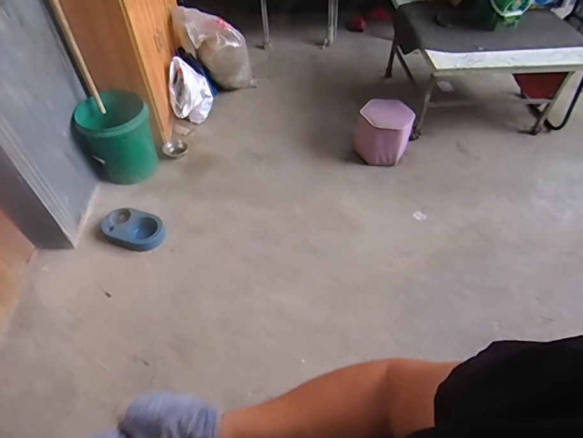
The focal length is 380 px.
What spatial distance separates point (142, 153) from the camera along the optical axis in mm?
1922

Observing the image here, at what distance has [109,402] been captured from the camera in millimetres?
1272

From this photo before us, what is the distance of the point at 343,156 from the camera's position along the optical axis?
6.722 feet

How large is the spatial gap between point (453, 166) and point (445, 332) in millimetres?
839

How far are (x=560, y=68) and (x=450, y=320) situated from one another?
1.043m

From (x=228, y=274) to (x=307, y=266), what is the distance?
338 millimetres

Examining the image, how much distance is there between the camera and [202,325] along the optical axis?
4.832 feet

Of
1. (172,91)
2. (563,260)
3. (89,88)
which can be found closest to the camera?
(563,260)

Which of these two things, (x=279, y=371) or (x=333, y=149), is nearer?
(x=279, y=371)

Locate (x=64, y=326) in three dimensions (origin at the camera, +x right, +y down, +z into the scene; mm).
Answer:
(-884, 418, 1466)

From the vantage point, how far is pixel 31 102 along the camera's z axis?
1.502 meters

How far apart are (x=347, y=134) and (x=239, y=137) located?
2.033 feet

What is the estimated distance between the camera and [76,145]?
180.1cm

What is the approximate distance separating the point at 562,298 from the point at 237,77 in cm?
204.1

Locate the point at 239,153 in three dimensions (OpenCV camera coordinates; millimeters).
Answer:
(-286, -360, 2090)

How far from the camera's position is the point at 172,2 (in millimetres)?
2405

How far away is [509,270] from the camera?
1.496 meters

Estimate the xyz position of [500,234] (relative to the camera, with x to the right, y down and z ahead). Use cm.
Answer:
(85.6, 6.5, 156.4)

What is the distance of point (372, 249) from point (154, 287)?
3.059 feet

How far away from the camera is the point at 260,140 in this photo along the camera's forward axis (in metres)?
2.121

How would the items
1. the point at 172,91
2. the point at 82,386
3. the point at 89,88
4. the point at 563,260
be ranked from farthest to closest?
the point at 172,91
the point at 89,88
the point at 563,260
the point at 82,386

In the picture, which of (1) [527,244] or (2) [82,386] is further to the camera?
(1) [527,244]
